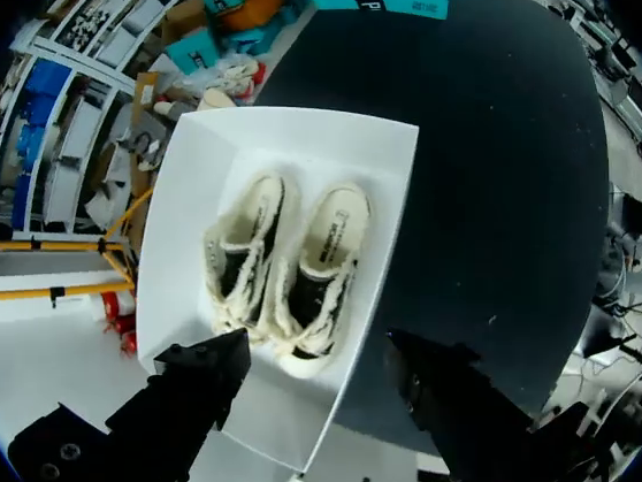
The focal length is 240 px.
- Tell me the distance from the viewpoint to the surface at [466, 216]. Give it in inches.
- 11.1 in
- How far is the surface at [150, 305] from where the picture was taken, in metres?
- 0.292 m
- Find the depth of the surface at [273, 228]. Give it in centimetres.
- 29.7 cm
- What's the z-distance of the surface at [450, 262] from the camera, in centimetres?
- 28.6 cm
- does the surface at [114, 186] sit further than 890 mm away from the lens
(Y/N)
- Y
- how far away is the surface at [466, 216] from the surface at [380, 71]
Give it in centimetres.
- 26.9 cm
